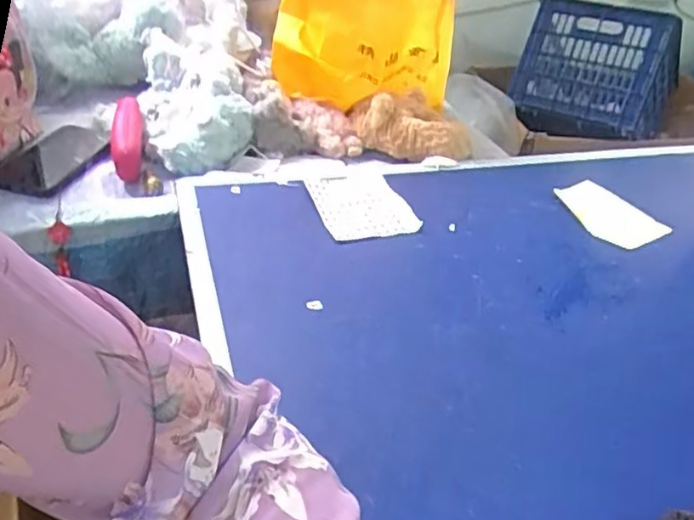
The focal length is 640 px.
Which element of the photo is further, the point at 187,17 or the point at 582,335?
the point at 187,17

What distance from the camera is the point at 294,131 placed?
817mm

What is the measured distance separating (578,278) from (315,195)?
0.953 ft

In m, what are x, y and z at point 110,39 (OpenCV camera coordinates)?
(-0.331, -0.310, 0.904)

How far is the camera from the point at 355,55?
0.827 meters

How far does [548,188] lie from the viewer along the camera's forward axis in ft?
2.544

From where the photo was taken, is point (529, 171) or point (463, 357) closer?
point (463, 357)

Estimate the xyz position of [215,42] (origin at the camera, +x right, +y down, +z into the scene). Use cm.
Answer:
(-17.5, -28.9, 85.7)

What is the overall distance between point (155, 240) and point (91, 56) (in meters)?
0.350

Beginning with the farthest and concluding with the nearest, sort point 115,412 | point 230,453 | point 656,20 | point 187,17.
point 656,20
point 187,17
point 230,453
point 115,412

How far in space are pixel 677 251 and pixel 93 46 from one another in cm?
80.0

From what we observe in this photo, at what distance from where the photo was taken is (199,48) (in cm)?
88.8

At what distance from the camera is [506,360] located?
535 mm

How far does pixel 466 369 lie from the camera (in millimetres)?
519

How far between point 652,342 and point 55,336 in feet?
1.586

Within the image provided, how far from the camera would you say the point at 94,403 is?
282 mm

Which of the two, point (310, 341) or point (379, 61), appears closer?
point (310, 341)

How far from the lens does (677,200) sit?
29.93 inches

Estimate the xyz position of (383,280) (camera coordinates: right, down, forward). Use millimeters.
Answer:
(34, 19, 592)

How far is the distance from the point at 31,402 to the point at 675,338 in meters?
0.522

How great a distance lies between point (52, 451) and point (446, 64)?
74.1 cm

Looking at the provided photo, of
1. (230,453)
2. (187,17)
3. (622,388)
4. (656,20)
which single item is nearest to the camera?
(230,453)

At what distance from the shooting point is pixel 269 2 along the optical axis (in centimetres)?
108.2
